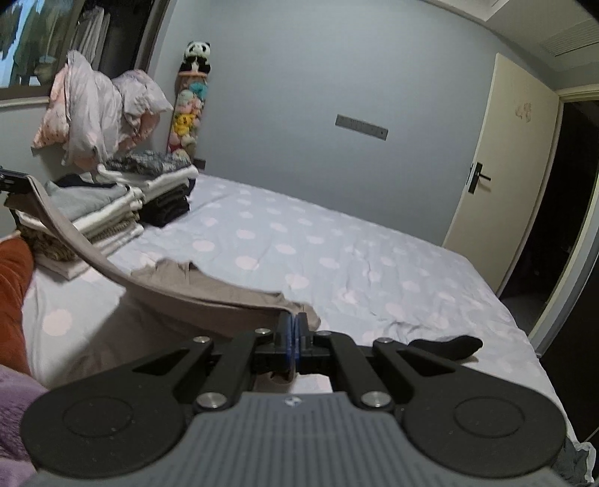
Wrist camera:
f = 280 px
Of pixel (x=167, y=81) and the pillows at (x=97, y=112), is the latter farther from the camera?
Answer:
no
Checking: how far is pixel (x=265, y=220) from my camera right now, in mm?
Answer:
Somewhere near 1160 millimeters.
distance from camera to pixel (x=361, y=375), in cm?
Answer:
It's 6.8 centimeters away.
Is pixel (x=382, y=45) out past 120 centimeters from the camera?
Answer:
yes
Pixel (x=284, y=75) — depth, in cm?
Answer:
205.0 centimeters, roughly.
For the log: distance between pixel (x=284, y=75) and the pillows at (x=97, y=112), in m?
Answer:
1.534 meters
